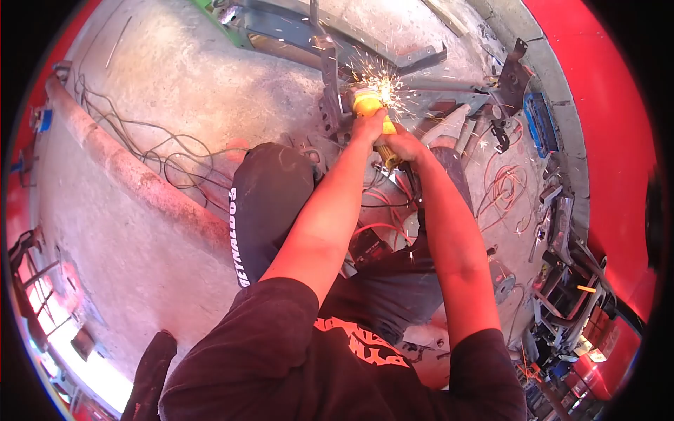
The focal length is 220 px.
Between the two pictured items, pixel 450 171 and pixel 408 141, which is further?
pixel 450 171

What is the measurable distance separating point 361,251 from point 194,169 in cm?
68.1

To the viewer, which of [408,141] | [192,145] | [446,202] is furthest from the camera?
[192,145]

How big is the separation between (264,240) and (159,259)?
85.0cm

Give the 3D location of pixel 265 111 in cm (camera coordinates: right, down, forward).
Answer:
(-23.4, -36.7, 64.1)

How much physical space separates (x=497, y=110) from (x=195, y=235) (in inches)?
44.04

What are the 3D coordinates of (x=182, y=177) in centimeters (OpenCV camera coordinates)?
(-57.2, -15.8, 65.3)

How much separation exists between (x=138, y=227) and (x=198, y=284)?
0.399 metres

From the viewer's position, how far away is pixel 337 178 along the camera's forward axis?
13.25 inches

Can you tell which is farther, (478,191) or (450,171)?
(478,191)

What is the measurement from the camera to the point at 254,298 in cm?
19.4

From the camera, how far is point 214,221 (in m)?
0.526

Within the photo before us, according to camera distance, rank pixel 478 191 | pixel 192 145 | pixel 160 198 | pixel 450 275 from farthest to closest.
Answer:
pixel 478 191, pixel 192 145, pixel 160 198, pixel 450 275

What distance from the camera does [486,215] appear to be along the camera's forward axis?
3.011 feet

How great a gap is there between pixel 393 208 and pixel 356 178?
0.496 m

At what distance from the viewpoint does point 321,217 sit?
0.950ft

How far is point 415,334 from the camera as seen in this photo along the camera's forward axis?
2.446ft

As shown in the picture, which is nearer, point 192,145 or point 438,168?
point 438,168

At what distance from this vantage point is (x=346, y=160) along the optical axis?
1.205 feet

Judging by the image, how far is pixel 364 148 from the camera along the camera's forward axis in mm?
394

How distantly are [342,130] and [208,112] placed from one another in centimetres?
49.5

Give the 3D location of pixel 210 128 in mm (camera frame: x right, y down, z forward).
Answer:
(-441, -325, 623)

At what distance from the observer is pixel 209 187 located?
68.4cm
